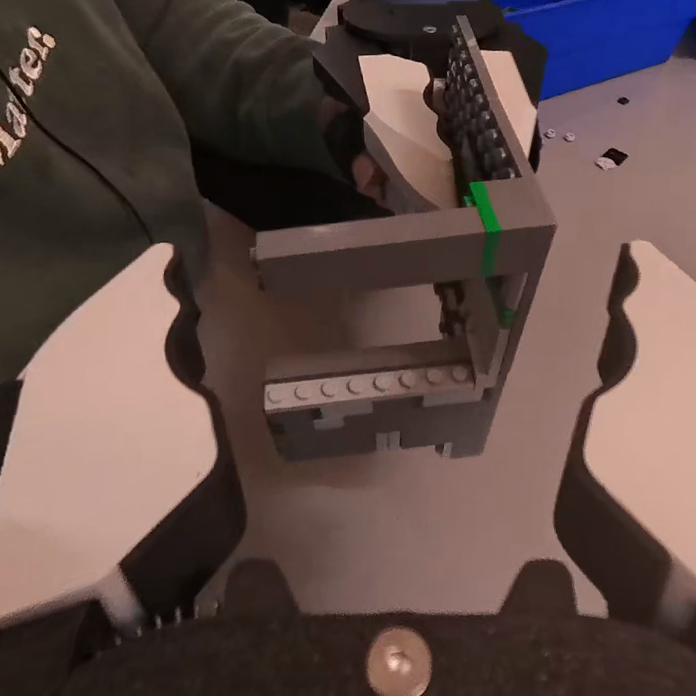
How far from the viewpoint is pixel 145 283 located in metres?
0.109

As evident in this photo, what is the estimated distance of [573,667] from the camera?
0.052 metres

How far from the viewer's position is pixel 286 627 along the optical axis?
0.057 metres

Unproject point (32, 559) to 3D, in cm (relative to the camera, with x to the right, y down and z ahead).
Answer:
(-3.4, 2.2, 6.9)

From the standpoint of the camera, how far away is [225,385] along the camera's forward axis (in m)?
0.330

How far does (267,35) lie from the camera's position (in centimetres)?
36.6

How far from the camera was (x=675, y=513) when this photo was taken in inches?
2.59

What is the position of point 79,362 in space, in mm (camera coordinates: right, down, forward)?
(-41, 1, 93)

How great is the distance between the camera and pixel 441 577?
0.887 feet

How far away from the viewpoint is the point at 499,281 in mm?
142

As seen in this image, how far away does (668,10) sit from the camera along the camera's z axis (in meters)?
0.460
